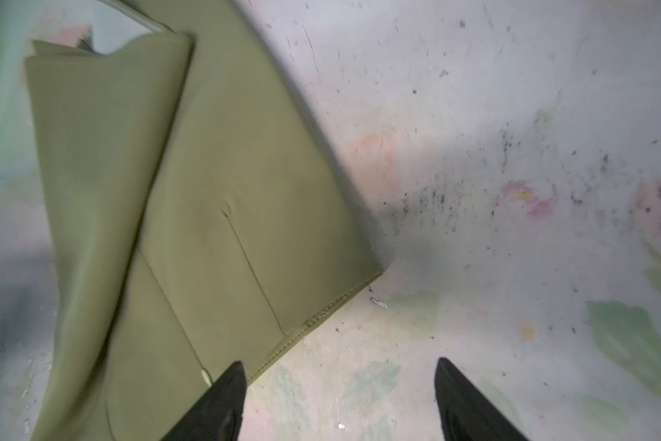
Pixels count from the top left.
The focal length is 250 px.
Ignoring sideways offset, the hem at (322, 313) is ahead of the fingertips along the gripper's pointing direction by 2.6 inches.
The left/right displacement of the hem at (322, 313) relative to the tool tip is 0.3 inches to the left.
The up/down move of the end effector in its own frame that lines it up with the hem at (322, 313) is 1.6 inches down.
